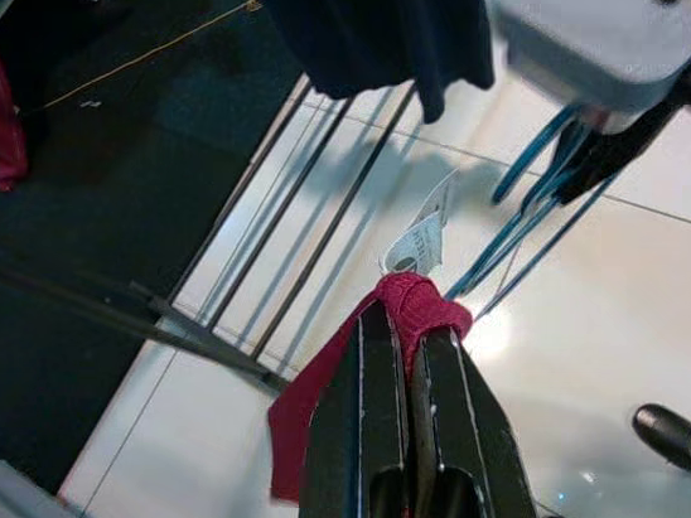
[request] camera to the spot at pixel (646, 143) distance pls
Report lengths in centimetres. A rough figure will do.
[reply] Somewhere near 21 cm.
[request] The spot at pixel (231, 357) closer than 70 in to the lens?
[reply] yes
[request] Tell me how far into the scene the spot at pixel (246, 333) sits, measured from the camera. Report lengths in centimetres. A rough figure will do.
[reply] Estimated at 103 cm.
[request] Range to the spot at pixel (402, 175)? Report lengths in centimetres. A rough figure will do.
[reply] Around 106 cm.
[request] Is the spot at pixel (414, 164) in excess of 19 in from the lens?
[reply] yes
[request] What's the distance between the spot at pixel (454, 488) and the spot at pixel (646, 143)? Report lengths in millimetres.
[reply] It comes to 205 mm.
